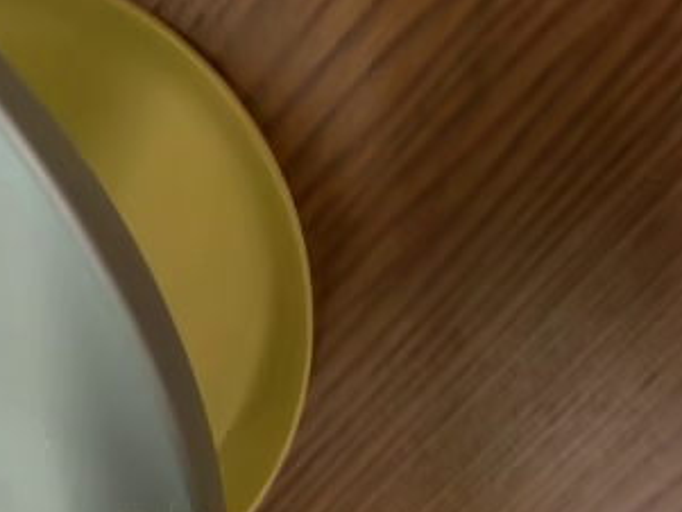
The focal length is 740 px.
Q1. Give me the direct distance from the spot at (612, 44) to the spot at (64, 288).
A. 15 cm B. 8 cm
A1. A

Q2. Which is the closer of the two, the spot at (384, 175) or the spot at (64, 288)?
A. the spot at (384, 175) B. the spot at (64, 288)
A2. B

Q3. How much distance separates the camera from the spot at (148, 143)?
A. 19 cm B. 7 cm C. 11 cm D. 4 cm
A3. A

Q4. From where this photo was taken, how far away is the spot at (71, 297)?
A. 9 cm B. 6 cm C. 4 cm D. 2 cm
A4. A

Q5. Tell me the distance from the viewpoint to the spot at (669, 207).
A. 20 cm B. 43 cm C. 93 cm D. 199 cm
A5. A

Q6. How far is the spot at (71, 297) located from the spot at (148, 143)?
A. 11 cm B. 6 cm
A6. A

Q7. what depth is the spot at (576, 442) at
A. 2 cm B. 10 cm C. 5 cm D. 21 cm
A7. D

